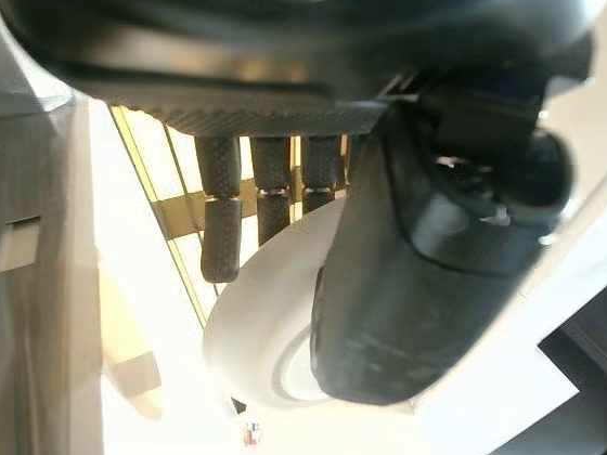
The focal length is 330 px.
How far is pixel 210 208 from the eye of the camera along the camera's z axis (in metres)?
0.135

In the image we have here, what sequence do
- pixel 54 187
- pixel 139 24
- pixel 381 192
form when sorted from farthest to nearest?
1. pixel 54 187
2. pixel 381 192
3. pixel 139 24

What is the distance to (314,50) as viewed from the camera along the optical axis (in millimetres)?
48

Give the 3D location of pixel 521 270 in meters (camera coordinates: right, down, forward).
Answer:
(0.041, 0.008, 0.062)

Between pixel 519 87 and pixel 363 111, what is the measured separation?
0.100ft

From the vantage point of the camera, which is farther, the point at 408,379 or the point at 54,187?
the point at 54,187

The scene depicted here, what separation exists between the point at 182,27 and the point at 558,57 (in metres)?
0.054

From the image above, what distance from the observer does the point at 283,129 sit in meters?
0.088

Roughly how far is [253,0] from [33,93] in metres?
0.411

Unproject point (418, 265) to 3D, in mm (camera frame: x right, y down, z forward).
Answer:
(22, 8, 64)

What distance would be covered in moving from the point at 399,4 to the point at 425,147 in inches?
0.87

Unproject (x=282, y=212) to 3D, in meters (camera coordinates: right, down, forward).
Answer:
(-0.010, -0.006, 0.147)

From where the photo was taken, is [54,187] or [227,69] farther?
[54,187]

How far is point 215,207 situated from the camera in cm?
13.5

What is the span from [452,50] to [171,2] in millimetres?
38

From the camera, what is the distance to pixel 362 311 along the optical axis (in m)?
0.080

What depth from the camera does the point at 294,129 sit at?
0.290ft

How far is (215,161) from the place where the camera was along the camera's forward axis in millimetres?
125

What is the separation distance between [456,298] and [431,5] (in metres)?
0.052

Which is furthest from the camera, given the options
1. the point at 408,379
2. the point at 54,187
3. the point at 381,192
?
the point at 54,187

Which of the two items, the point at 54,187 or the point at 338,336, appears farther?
the point at 54,187

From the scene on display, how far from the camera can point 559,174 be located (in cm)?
5.6

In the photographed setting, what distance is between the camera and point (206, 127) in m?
0.085
